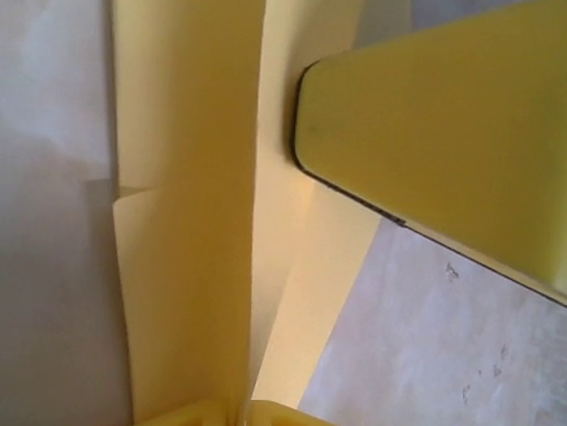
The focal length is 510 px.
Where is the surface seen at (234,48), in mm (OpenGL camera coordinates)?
(-8, 26, -81)

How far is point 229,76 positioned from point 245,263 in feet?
0.101

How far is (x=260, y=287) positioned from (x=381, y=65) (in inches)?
1.88

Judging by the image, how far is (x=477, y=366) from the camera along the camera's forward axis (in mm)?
214

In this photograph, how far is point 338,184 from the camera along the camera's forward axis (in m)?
0.075

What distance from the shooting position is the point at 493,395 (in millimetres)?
233

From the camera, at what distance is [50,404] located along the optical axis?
0.071 meters

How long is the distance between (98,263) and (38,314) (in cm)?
1.2

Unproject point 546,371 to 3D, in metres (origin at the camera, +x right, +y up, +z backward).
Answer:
(0.152, -0.092, -0.307)

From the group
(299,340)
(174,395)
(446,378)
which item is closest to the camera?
(174,395)

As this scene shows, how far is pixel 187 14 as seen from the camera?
78 mm

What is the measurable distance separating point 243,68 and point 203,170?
0.017 meters

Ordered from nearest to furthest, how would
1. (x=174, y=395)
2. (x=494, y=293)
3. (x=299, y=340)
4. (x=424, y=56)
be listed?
(x=424, y=56)
(x=174, y=395)
(x=299, y=340)
(x=494, y=293)

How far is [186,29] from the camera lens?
7.8 centimetres

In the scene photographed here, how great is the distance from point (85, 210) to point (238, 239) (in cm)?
2.5

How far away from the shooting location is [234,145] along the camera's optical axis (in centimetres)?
8.3

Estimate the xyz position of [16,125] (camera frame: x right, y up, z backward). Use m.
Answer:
(-0.036, 0.012, -0.066)

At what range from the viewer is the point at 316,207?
0.111 m

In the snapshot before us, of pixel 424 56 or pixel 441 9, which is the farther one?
pixel 441 9

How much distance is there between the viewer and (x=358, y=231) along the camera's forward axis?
0.130 metres

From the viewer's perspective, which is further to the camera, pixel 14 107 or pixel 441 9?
pixel 441 9

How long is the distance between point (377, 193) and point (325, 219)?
0.153 feet
